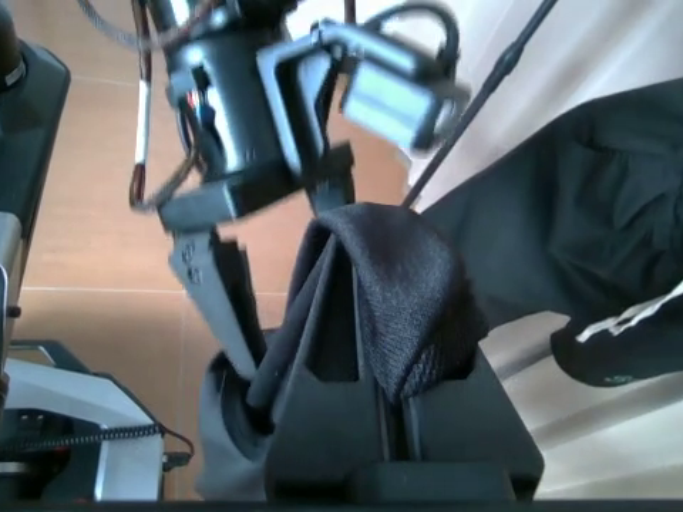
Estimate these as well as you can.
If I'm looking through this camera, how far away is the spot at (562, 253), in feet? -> about 1.8 ft
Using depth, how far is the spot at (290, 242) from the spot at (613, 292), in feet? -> about 3.5 ft
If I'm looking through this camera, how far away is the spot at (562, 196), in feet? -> about 1.7 ft
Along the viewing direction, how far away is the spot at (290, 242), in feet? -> about 4.9 ft
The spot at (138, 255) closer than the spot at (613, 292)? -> no
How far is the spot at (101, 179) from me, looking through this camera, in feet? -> about 4.6 ft
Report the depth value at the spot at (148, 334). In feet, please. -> about 4.0 ft
